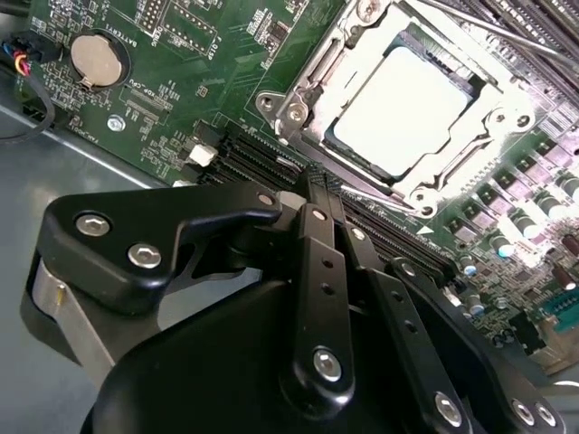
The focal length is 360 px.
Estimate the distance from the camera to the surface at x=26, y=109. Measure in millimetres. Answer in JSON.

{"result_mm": 152}

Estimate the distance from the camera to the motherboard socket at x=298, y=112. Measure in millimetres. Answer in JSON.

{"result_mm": 149}

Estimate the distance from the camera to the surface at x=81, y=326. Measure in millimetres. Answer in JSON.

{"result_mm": 68}

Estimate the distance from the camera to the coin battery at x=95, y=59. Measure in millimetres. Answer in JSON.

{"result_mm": 142}

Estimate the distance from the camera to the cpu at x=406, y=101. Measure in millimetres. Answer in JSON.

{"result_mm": 142}

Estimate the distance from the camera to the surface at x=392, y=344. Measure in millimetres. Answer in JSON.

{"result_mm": 76}

